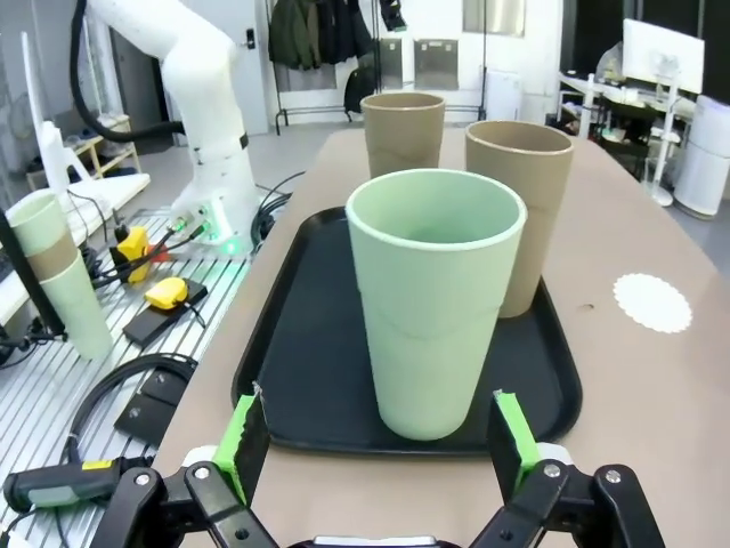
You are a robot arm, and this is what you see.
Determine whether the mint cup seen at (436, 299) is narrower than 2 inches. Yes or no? No.
